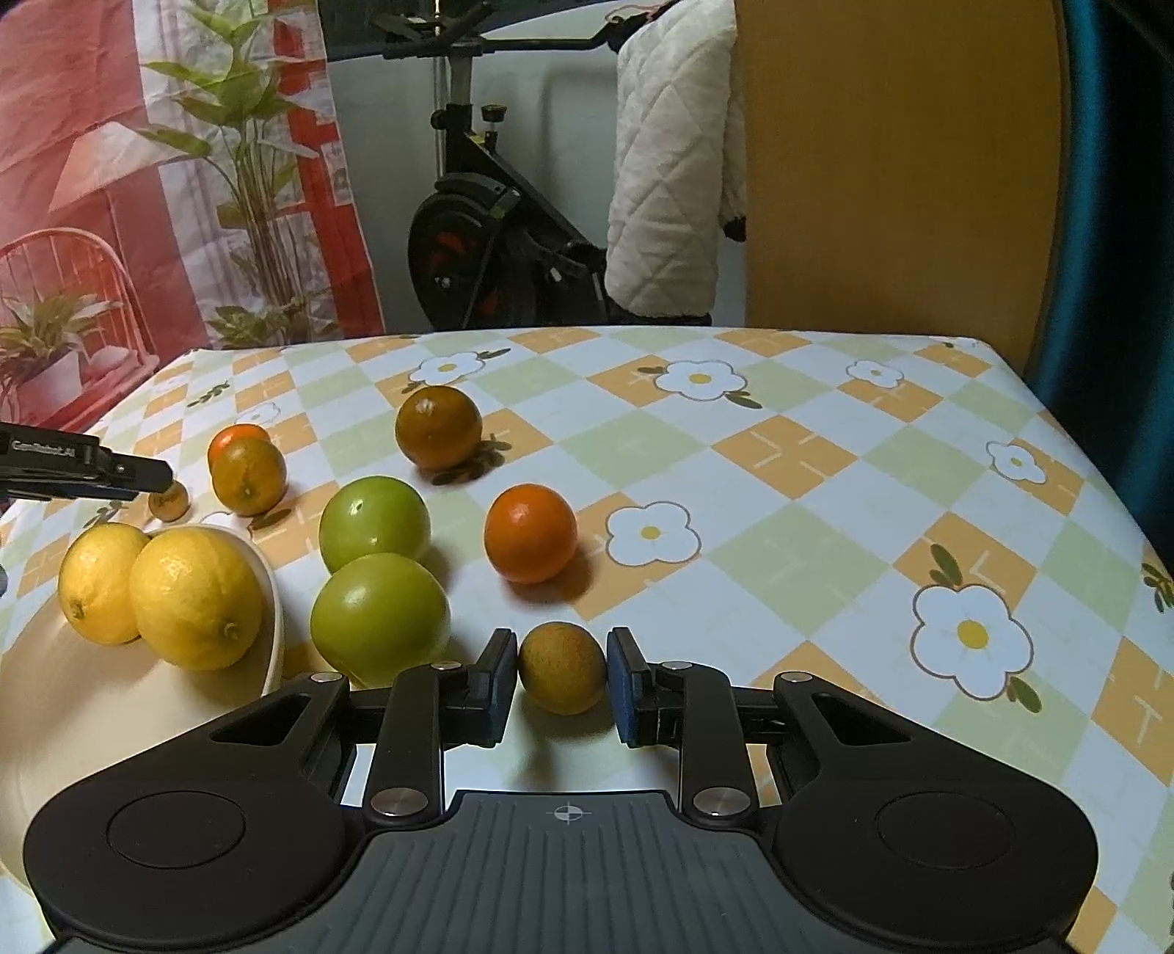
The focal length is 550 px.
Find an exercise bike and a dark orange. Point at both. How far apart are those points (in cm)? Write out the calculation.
Exercise bike: pixel (495, 256), depth ≈ 113.6 cm
Dark orange: pixel (532, 528), depth ≈ 19.6 cm
Difference across the image ≈ 60.3 cm
Depth difference = 113.6 - 19.6 = 94.0 cm
Total distance = sqrt(difference across the image^2 + depth difference^2) = sqrt(60.3^2 + 94.0^2) = 111.7 cm
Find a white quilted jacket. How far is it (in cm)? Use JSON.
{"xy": [679, 130], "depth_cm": 54.7}
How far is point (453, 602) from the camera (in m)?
0.213
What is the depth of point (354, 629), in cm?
15.5
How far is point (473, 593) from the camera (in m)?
0.215
